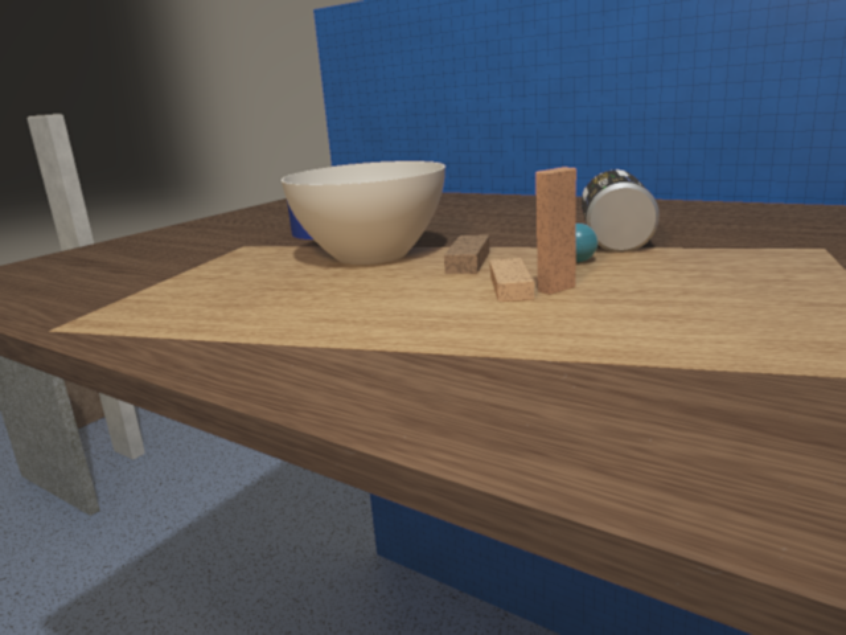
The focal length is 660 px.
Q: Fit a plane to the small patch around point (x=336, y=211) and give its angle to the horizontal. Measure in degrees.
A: 72
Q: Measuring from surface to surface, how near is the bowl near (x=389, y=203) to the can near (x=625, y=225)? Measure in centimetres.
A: 15.9
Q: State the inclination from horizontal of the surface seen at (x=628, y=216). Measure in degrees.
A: 90
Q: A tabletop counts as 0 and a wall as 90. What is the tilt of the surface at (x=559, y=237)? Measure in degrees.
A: 90
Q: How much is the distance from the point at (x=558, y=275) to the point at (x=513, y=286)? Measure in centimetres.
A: 4.5
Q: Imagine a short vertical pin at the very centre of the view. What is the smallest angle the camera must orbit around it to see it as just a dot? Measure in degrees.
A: 71
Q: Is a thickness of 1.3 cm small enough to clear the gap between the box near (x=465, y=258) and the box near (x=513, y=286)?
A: yes
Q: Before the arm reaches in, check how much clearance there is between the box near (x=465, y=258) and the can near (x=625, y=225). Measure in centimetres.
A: 10.6
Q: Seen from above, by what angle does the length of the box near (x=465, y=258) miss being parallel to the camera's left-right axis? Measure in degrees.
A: 76
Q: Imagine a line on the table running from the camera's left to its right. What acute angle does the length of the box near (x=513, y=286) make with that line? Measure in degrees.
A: 89
